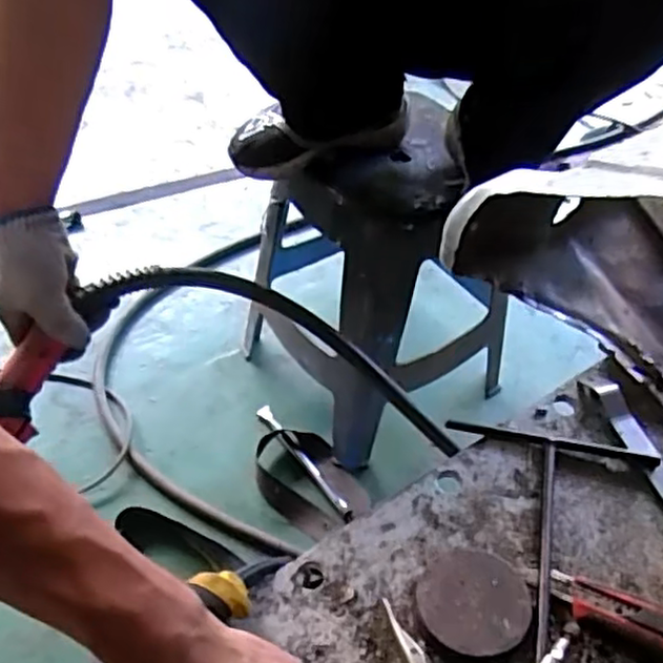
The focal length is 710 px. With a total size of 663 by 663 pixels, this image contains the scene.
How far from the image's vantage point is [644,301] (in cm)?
25.4

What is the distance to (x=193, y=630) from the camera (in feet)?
1.224

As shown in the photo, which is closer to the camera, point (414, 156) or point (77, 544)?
point (77, 544)

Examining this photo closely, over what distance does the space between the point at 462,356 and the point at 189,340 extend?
1.830 ft

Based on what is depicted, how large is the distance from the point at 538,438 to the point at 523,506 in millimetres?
70

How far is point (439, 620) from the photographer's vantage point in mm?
493

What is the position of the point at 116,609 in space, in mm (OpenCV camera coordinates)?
(-108, 139, 346)

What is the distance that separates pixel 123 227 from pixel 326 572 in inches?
53.74

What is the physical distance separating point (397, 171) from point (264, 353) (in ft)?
1.663

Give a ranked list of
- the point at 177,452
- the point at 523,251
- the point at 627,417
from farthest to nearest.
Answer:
1. the point at 177,452
2. the point at 627,417
3. the point at 523,251

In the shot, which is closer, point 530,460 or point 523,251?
point 523,251

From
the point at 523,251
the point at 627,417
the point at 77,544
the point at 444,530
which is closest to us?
the point at 523,251

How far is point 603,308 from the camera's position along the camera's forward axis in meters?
0.244

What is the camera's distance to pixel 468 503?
0.589m

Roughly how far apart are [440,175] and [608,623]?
686 millimetres

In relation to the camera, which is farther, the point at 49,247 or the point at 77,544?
the point at 49,247

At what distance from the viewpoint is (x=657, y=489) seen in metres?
0.603

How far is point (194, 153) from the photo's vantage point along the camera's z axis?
1967 mm

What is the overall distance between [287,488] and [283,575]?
0.668 m

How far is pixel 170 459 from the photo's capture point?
4.046ft

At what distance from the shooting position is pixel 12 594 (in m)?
0.339

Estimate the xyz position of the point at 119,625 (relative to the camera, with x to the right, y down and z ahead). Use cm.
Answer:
(-10.7, 14.8, 34.7)

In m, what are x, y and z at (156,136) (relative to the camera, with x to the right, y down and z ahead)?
(-0.483, -0.532, 2.038)
